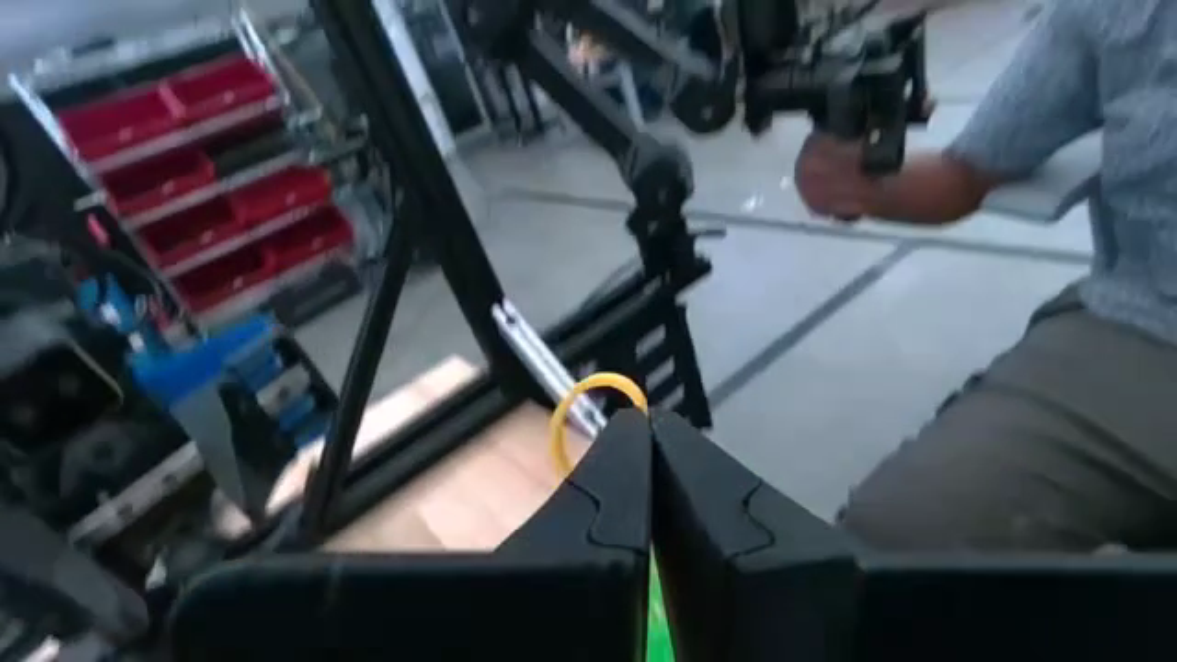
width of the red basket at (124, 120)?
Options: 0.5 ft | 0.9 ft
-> 0.9 ft
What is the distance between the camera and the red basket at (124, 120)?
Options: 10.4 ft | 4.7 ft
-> 10.4 ft
